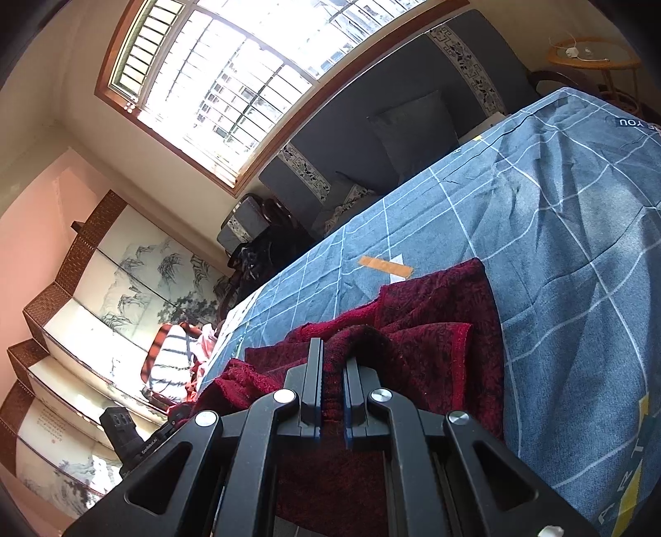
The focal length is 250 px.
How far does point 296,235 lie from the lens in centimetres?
142.9

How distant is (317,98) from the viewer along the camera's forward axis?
1.111 meters

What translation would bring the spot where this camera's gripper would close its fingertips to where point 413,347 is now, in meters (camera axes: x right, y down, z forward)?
(0.076, 0.025, 0.091)

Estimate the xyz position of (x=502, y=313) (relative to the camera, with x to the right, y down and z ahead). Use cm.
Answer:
(16.8, 3.2, 20.4)

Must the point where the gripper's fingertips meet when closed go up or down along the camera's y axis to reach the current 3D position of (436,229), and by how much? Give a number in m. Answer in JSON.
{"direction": "up", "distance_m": 0.113}

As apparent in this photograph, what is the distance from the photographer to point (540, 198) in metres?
0.211

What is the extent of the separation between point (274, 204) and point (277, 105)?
0.700 meters

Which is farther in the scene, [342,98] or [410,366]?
[342,98]

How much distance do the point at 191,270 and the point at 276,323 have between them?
1852 mm

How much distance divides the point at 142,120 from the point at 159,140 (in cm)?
26.1

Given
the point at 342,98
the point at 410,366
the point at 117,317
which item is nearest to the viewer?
the point at 410,366

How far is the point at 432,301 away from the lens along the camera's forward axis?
232mm

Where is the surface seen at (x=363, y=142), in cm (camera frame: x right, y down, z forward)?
(16.2, -66.3, 108.6)

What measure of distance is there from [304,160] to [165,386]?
170.9 cm

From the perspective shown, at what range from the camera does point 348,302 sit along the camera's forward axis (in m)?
0.413

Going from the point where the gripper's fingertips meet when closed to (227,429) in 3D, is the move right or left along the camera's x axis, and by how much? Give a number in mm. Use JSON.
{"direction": "left", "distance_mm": 34}

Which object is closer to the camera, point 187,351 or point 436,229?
point 436,229

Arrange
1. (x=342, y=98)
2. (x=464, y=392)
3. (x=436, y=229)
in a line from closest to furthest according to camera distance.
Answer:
(x=464, y=392)
(x=436, y=229)
(x=342, y=98)

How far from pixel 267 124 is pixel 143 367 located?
1945 millimetres

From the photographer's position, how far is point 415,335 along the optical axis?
0.224 meters

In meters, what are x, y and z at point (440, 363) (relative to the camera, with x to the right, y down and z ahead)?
(0.093, 0.069, 0.192)

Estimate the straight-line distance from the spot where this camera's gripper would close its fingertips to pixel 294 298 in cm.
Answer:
45.7

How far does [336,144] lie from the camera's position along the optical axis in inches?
45.28

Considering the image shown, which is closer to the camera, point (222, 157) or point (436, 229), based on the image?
point (436, 229)

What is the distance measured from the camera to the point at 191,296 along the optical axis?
6.625 ft

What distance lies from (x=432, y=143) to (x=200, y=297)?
2.103m

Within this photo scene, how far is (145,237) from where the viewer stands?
1.793m
